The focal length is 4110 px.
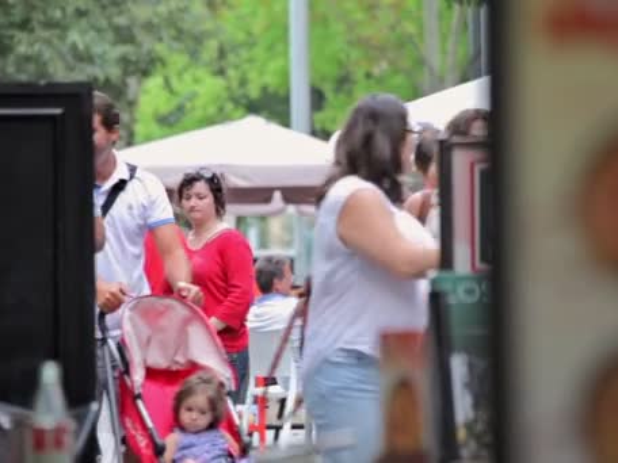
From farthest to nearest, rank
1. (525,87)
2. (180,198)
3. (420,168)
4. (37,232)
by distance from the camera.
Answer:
1. (180,198)
2. (420,168)
3. (37,232)
4. (525,87)

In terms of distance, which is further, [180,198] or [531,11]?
[180,198]

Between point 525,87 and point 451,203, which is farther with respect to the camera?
point 451,203

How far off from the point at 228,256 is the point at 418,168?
3.89 meters

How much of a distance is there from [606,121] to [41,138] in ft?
16.3

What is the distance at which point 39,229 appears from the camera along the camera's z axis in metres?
10.6

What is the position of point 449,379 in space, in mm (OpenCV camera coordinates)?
(343, 363, 10037)

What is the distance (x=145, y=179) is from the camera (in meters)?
16.8

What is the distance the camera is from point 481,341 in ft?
34.1

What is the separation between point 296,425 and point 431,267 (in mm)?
16594

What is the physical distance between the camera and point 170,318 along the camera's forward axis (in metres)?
16.5

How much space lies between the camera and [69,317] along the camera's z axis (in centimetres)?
1070

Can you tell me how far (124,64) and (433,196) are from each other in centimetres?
4176

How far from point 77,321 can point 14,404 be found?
28cm

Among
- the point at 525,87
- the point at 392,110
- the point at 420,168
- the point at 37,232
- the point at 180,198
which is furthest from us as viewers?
the point at 180,198

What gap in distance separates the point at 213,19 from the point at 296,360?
46.1m

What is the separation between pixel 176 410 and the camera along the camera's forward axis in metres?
16.8

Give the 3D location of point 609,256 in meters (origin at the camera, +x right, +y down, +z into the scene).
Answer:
(0.43, 0.04, 5.86)

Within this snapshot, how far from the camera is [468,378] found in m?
10.1

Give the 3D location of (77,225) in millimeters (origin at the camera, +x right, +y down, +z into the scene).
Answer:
(-598, -16, 10637)

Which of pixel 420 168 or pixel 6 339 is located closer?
pixel 6 339

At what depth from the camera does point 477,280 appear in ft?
34.7

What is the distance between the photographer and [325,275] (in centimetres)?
1219
